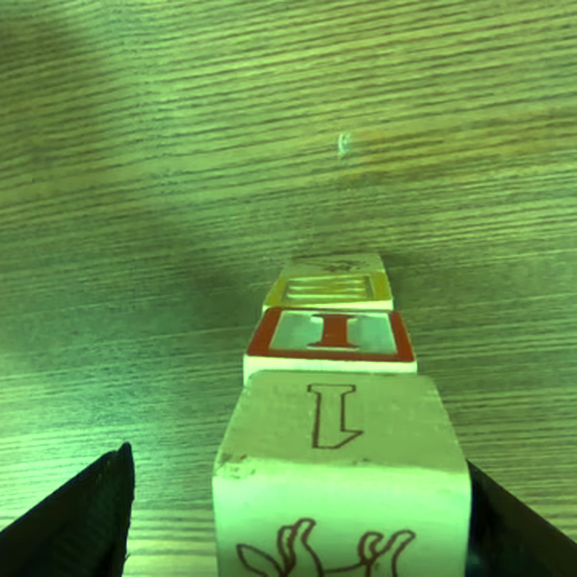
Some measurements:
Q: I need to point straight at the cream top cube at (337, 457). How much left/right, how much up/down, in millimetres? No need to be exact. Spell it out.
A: Right by seven millimetres; up by twenty-seven millimetres
